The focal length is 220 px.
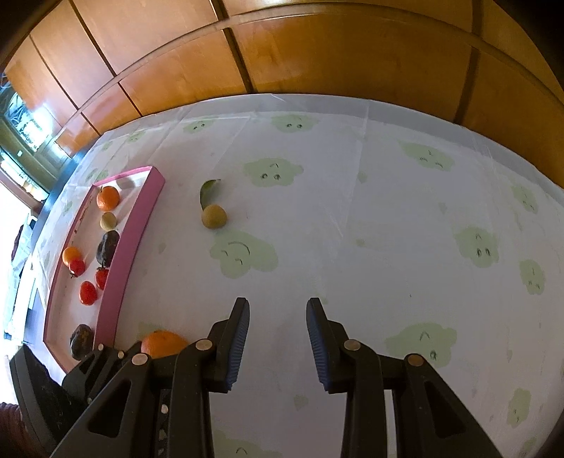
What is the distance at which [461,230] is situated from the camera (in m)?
0.157

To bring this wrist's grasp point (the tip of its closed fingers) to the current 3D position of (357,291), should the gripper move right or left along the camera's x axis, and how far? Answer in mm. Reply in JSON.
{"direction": "right", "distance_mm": 62}

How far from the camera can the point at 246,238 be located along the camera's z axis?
202 mm

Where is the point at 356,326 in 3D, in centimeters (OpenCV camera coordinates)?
(6.1, 6.1, 15.0)

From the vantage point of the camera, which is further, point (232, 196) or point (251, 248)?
point (232, 196)

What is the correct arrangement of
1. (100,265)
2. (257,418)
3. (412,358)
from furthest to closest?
(100,265) → (257,418) → (412,358)

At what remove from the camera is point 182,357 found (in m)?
0.066

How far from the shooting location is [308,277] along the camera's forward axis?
0.571 ft

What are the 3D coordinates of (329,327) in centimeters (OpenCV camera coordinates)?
(2.3, 3.6, 8.9)

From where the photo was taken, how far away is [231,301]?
17.8cm

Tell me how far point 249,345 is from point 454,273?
0.189 meters

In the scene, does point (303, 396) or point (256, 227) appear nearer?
point (303, 396)

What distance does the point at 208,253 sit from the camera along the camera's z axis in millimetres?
203

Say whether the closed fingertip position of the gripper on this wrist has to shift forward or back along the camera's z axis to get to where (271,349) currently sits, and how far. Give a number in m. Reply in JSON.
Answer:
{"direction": "forward", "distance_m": 0.026}

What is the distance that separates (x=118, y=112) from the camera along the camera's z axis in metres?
0.464

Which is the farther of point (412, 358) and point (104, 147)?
point (104, 147)

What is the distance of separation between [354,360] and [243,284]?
12.9 cm

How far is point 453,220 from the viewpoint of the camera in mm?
164

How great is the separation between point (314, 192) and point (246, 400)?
198mm

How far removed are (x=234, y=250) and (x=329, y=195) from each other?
10.5 cm

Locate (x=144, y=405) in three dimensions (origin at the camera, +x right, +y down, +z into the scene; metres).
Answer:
(-0.040, 0.049, 0.043)

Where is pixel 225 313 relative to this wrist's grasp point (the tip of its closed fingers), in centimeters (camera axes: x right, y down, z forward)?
(-4.5, 2.1, 4.6)

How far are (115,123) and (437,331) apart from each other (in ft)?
3.111

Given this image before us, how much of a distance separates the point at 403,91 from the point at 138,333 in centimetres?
48.8

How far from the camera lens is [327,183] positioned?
20.9cm

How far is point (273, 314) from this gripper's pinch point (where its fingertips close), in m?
0.042

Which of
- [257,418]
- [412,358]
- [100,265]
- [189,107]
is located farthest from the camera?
[189,107]
